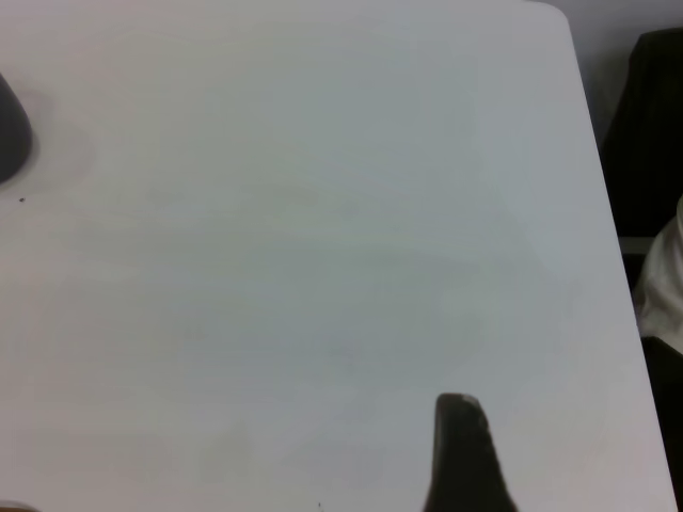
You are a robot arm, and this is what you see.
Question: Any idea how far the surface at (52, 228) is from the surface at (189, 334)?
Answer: It comes to 0.154 meters.

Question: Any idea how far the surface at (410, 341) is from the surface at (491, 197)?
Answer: It comes to 0.171 meters.

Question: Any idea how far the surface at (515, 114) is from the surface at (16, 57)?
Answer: It comes to 0.500 meters.

